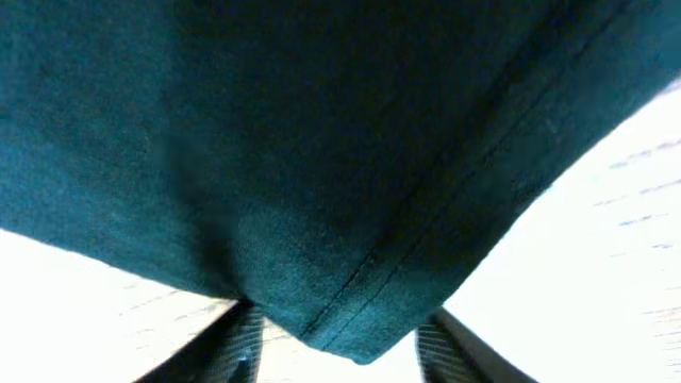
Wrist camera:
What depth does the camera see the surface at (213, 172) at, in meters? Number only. 0.068
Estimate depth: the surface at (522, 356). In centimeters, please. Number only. 10.9
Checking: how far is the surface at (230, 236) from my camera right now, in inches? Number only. 3.1
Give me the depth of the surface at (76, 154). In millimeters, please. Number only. 67
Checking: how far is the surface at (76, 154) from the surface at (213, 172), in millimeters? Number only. 27
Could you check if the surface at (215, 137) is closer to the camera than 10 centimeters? yep
